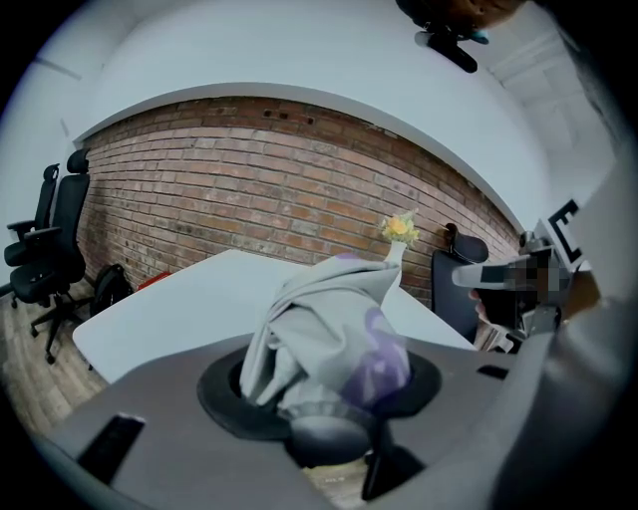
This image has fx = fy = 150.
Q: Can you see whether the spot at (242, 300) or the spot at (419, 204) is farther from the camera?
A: spot at (419, 204)
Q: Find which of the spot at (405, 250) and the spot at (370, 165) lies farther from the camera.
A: spot at (405, 250)
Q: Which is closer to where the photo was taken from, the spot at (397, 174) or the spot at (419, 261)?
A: spot at (397, 174)
